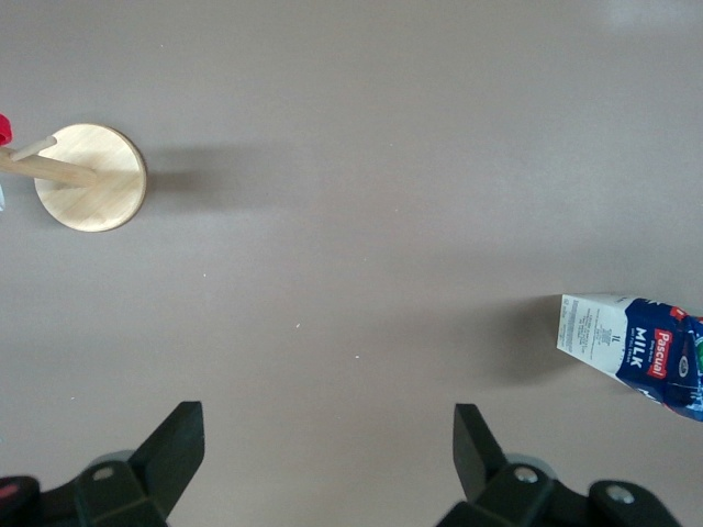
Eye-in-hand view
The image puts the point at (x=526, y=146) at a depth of 0.517 m.
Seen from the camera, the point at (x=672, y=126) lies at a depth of 0.521 m.
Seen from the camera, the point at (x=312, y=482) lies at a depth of 0.548 m.
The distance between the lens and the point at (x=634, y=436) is 0.557 m.
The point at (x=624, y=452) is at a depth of 0.559 m.
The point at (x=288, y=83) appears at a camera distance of 0.502 m.
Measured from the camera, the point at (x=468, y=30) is 0.502 m away.
